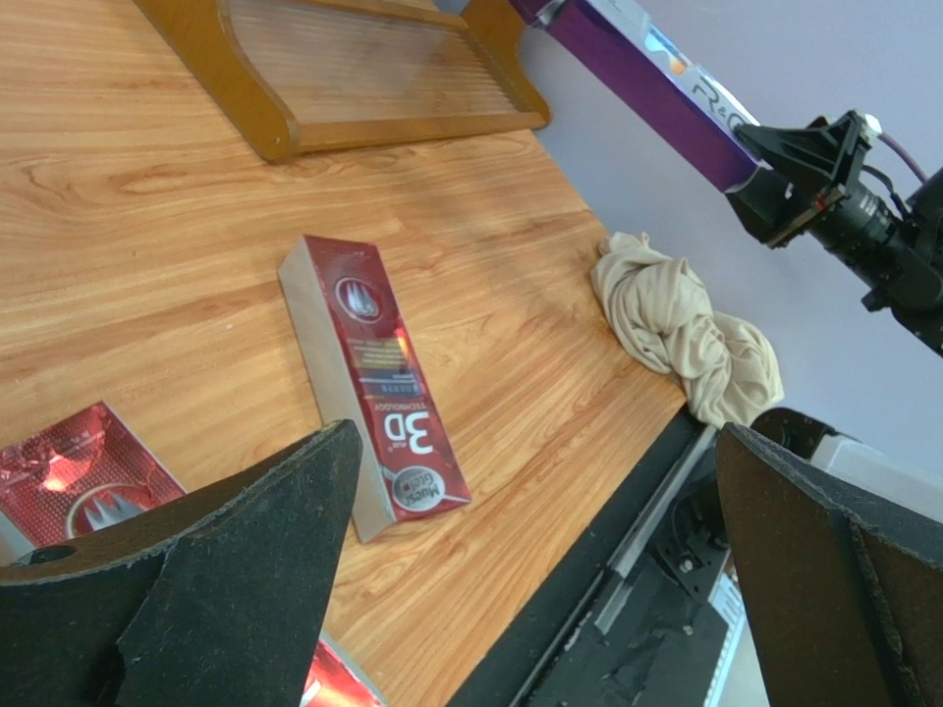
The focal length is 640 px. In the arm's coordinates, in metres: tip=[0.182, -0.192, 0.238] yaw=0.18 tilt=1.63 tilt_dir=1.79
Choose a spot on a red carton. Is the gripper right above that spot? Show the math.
Red carton: pixel (371, 391)
Where the gripper would land: (207, 682)
Gap right in the image ≈ 0.026 m
Gap up in the image ≈ 0.157 m
Image right, in the arm's axes = (cos(yaw), sin(yaw)) = (cos(0.18), sin(0.18)) = (0.984, 0.179)
Image up, in the arm's axes = (-sin(yaw), cos(yaw)) = (-0.179, 0.984)
Move = gap right × image right + gap up × image up = 0.026 × (0.984, 0.179) + 0.157 × (-0.179, 0.984) = (-0.003, 0.159) m
New position = tip + move = (0.182, -0.192) + (-0.003, 0.159) = (0.179, -0.033) m
Length of the move = √((-0.003)² + 0.159²) = 0.159 m
Lined up (within 0.02 m)? 0.159 ≥ 0.02, so no
